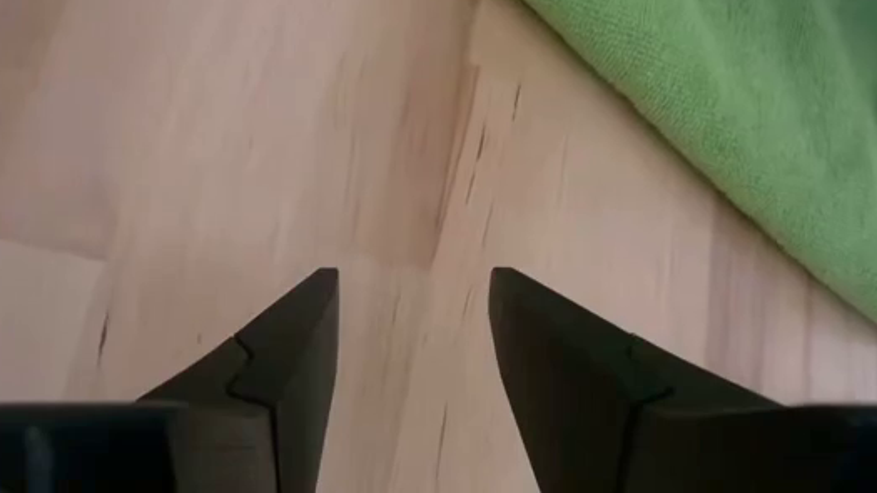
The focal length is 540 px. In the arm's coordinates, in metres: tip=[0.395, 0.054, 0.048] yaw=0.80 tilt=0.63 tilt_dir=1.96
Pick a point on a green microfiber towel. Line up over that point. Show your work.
Green microfiber towel: at (749, 47)
Going straight down, the gripper lands at: (353, 296)
Error right in the image ≈ 0.156 m
Error up in the image ≈ 0.097 m
Image right, in the arm's axes = (cos(yaw), sin(yaw)) = (cos(0.80), sin(0.80)) = (0.697, 0.717)
Image up, in the arm's axes = (-sin(yaw), cos(yaw)) = (-0.717, 0.697)
Move = error right × image right + error up × image up = 0.156 × (0.697, 0.717) + 0.097 × (-0.717, 0.697) = (0.039, 0.179) m
Target = tip + move = (0.395, 0.054) + (0.039, 0.179) = (0.434, 0.233) m
Length of the move = √(0.039² + 0.179²) = 0.183 m
Lined up to begin with (within 0.02 m)? 0.183 ≥ 0.02, so no
